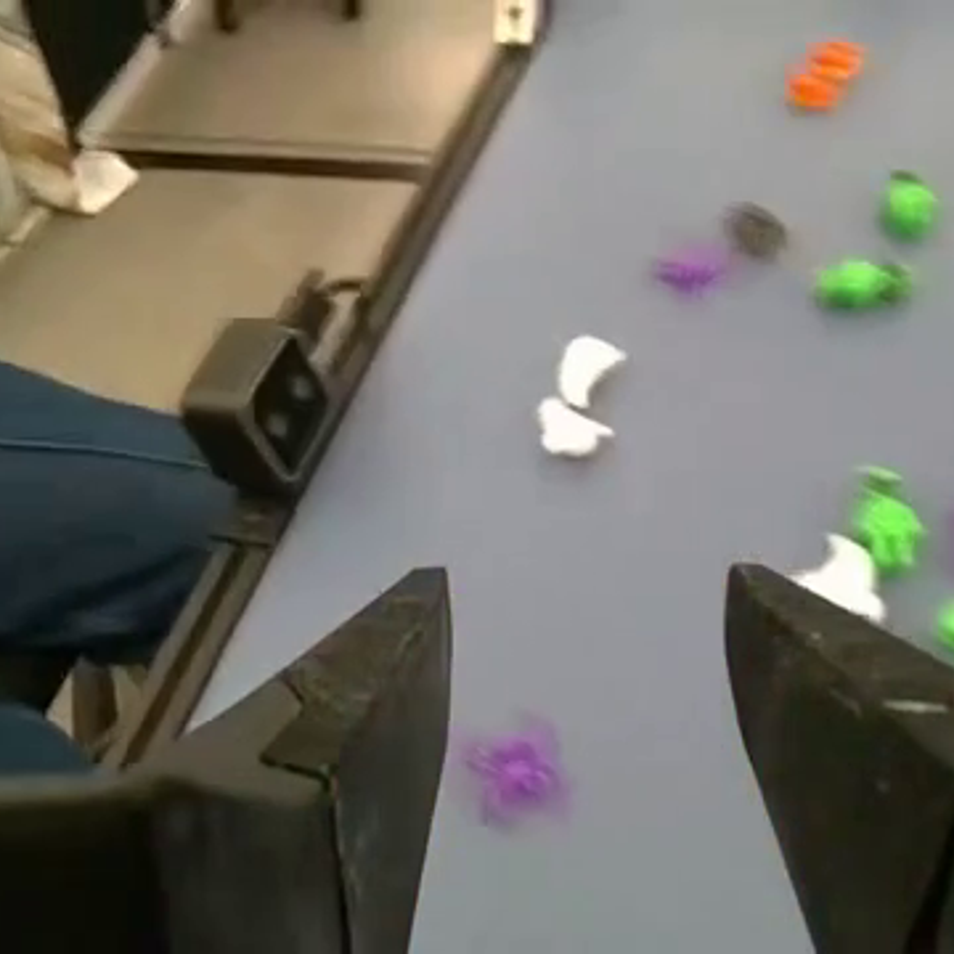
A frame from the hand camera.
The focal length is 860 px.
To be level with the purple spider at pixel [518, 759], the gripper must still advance 4in.
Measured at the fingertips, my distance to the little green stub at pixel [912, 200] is 13in.
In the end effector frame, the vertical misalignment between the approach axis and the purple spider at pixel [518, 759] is 4in down.
